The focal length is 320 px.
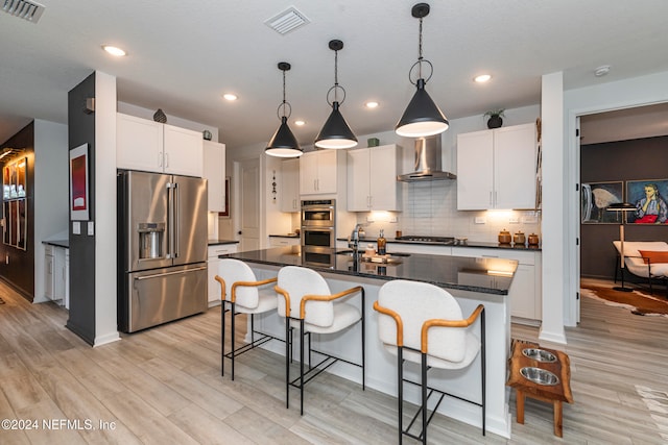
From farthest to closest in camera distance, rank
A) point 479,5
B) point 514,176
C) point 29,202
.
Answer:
point 29,202 → point 514,176 → point 479,5

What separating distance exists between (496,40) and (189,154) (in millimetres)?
3497

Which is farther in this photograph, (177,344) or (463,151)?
(463,151)

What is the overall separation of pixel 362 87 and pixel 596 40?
201 cm

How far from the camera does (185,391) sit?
7.53 feet

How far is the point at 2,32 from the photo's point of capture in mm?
2396

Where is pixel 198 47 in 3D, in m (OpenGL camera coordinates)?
(-1.12, 1.45, -2.63)

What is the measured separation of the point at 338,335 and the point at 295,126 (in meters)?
3.50

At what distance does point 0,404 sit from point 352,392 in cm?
237

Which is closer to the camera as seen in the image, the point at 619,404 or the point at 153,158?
the point at 619,404

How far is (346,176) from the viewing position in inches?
207

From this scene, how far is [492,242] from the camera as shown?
14.2 ft

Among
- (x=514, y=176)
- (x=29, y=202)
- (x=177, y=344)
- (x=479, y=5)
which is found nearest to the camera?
(x=479, y=5)

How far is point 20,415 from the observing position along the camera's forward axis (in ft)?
6.62

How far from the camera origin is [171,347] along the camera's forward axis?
3.04 metres

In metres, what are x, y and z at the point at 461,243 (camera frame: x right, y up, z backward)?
(1.66, -0.27, -4.11)

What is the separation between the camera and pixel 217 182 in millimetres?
4742

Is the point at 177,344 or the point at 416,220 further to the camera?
the point at 416,220

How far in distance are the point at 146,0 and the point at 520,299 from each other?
4.37m

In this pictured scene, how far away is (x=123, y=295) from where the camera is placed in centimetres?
334

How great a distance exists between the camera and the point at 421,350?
1566 millimetres

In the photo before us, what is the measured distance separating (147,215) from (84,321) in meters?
1.26

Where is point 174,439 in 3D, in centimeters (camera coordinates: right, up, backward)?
(-90, -123, -180)
